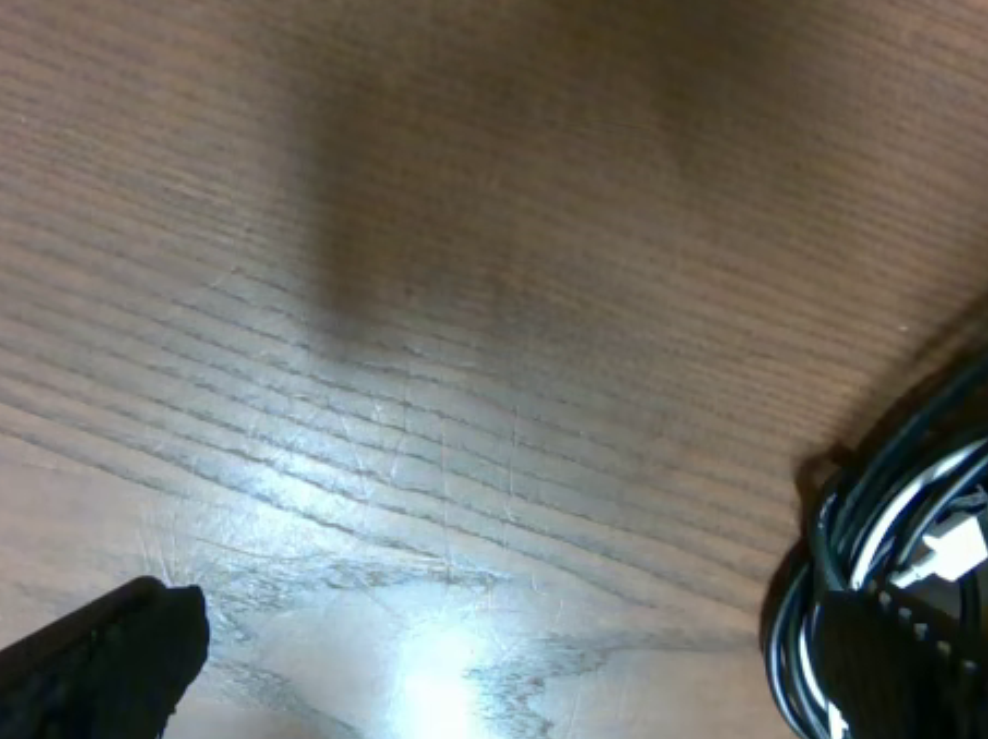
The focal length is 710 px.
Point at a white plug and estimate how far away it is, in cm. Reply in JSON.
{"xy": [958, 546], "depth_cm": 18.9}
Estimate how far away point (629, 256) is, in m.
0.18
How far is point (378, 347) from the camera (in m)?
0.18
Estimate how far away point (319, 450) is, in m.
0.19
